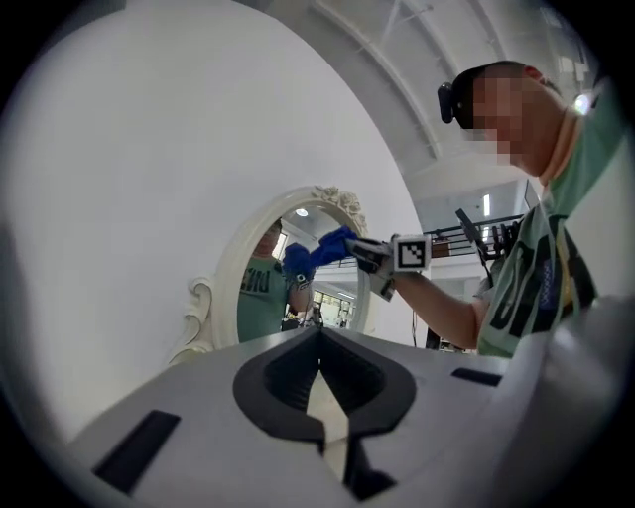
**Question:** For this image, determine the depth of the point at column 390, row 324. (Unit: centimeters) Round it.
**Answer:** Approx. 68 centimeters.

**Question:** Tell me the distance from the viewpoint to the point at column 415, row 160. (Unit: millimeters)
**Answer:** Approx. 3848 millimeters.

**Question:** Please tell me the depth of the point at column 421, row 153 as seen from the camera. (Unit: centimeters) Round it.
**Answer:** Approx. 362 centimeters.

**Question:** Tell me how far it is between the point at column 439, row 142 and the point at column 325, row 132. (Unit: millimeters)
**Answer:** Approx. 5350 millimeters.

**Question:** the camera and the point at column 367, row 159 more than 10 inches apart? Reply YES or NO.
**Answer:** YES.

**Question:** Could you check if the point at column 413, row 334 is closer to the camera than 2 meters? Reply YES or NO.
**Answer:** YES.

